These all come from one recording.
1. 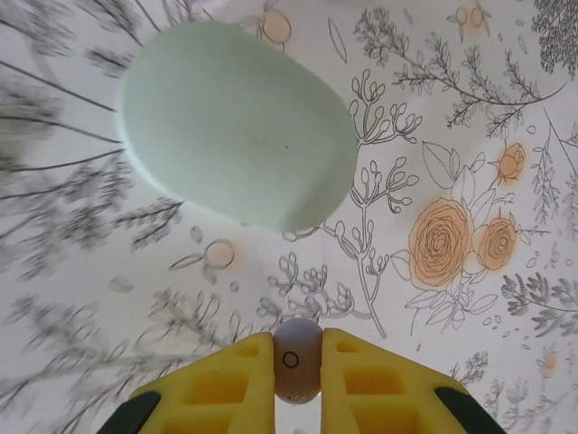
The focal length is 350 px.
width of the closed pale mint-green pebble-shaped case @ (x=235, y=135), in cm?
3.9

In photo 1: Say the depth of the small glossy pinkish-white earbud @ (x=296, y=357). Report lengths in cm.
8.4

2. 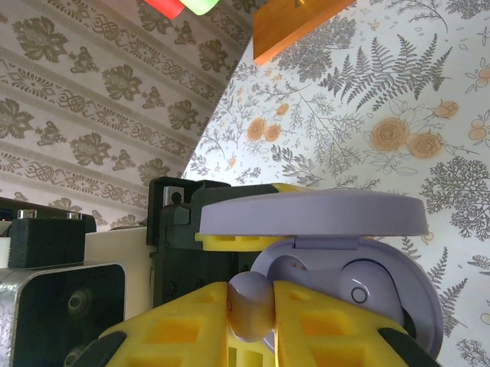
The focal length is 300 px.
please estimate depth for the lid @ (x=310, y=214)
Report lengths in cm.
6.0

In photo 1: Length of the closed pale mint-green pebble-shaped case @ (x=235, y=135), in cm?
5.7

